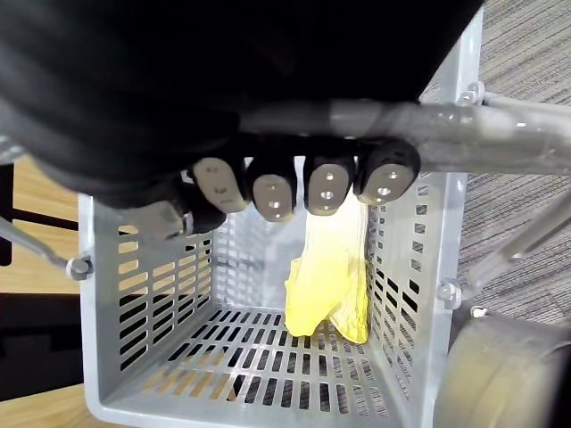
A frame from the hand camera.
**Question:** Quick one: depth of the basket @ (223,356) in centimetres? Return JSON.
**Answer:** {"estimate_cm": 27.5}

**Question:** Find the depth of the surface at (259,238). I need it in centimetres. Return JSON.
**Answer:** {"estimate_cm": 41.4}

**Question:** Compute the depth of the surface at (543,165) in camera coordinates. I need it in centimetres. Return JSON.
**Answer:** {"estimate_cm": 8.9}

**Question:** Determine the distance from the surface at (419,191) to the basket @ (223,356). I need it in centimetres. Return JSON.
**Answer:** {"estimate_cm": 24.3}

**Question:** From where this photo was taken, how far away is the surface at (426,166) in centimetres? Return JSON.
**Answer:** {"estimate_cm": 9.3}

